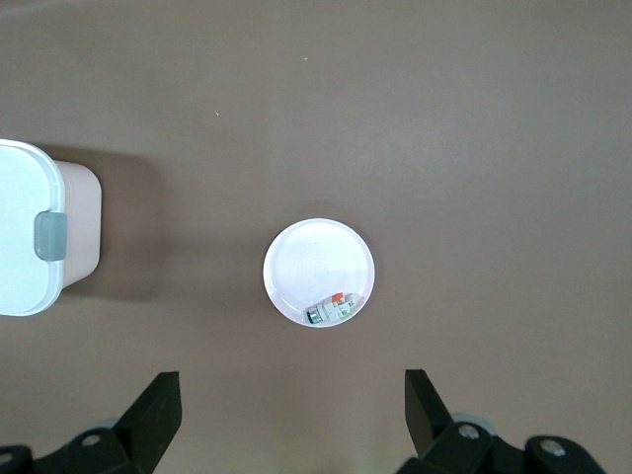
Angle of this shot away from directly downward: 8°
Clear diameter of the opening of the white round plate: 6.6 inches
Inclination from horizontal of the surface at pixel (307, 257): 1°
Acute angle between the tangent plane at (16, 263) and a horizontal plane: 2°
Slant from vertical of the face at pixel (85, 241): 12°
